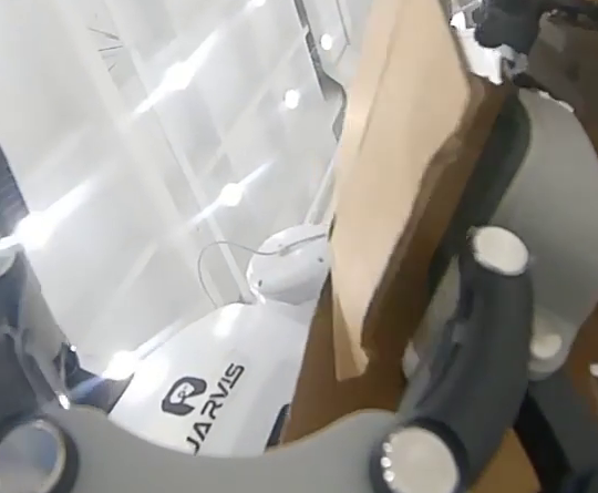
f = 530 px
lens-to-point (x=153, y=229) distance = 4.65 meters
straight-line distance point (x=106, y=281) to point (x=153, y=229) = 0.60 meters
depth at point (x=122, y=219) = 4.39 meters
depth at point (x=167, y=393) = 0.42 meters
closest to lens, point (x=218, y=207) or point (x=106, y=281) = Point (x=106, y=281)
point (x=189, y=116) depth estimate = 4.82 meters
point (x=93, y=108) range from camera = 3.99 meters
